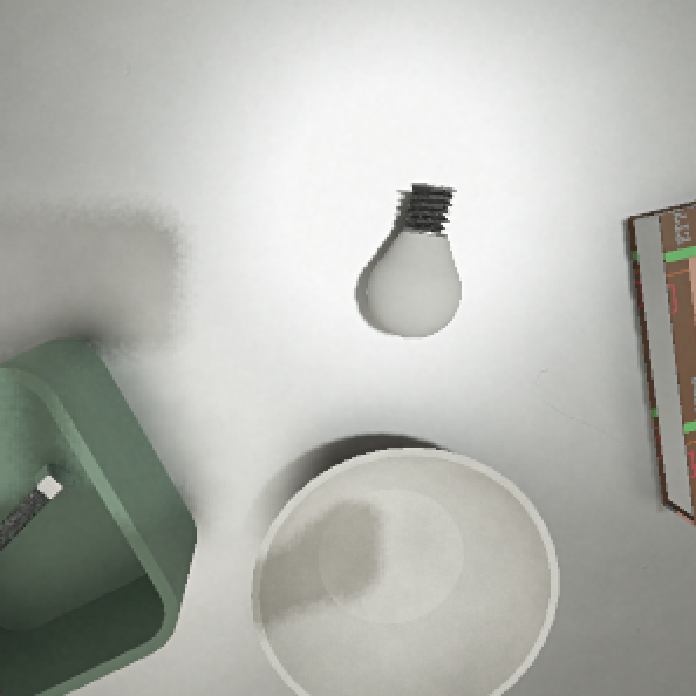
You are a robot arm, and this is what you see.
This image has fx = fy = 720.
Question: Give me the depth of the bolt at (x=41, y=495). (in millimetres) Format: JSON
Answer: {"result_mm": 268}

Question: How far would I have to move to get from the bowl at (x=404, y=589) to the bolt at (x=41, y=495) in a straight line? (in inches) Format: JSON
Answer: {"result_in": 6.0}

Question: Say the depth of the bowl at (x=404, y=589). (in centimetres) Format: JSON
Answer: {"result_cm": 30.0}

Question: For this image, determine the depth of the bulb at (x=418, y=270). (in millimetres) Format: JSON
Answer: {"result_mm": 252}

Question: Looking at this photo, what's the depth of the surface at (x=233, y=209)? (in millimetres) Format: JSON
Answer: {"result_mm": 273}

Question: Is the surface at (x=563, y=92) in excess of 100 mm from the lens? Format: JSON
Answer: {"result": true}

